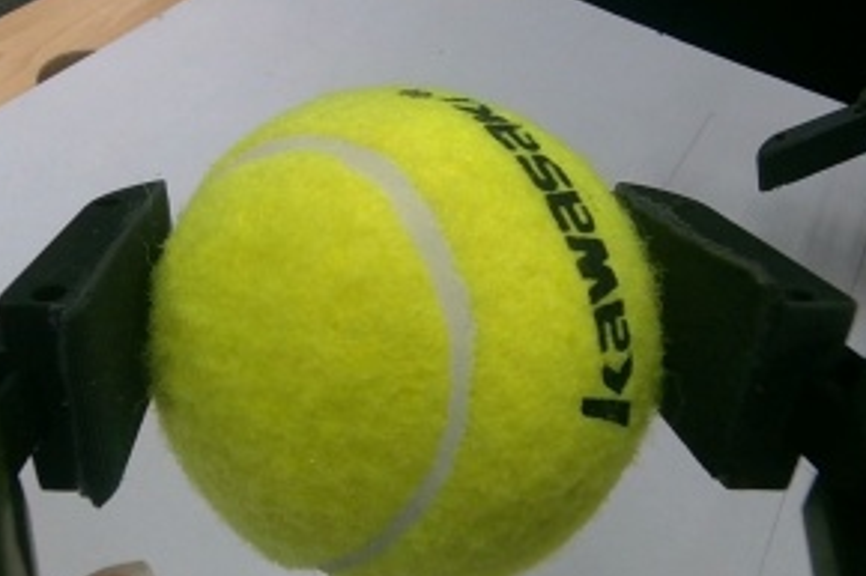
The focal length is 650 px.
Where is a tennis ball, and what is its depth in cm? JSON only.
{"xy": [404, 350], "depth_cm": 7.3}
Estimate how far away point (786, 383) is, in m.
0.076
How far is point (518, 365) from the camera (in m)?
0.074
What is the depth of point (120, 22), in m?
0.424
